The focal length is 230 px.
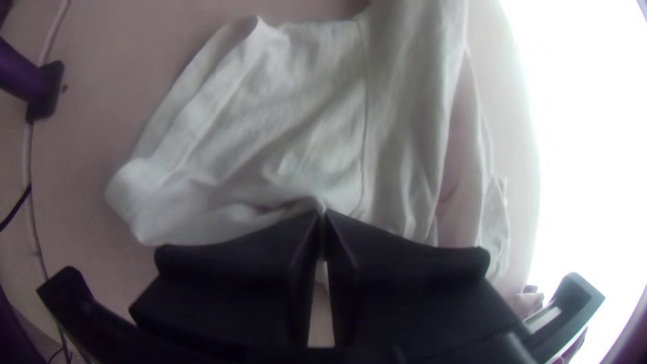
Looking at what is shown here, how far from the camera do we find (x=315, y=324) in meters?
0.140

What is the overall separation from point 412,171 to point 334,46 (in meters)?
0.094

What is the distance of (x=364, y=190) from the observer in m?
0.140

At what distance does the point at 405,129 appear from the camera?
0.450ft

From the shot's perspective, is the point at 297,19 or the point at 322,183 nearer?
the point at 322,183

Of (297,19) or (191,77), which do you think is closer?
(191,77)

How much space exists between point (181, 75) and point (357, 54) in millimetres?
116

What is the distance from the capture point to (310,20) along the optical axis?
0.158m

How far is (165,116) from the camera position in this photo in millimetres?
116

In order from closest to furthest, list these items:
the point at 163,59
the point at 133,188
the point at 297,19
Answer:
1. the point at 133,188
2. the point at 163,59
3. the point at 297,19

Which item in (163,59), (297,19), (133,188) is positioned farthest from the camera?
(297,19)

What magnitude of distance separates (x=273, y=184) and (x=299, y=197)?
1.7cm

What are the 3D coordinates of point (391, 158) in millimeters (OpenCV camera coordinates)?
(42, 3, 139)

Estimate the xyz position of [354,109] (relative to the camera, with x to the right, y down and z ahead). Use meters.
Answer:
(0.018, -0.027, 0.137)

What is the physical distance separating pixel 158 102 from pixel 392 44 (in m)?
0.155

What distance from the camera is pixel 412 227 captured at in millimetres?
141

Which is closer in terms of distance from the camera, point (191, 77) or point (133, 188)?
point (133, 188)

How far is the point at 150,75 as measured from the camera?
11.4 centimetres

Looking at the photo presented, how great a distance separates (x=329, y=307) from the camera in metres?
0.146

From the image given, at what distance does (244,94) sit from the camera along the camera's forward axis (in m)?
0.126

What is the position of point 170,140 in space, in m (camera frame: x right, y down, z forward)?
(-0.087, -0.008, 0.110)

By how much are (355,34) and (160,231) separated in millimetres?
175

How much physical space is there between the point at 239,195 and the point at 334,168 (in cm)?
5.7
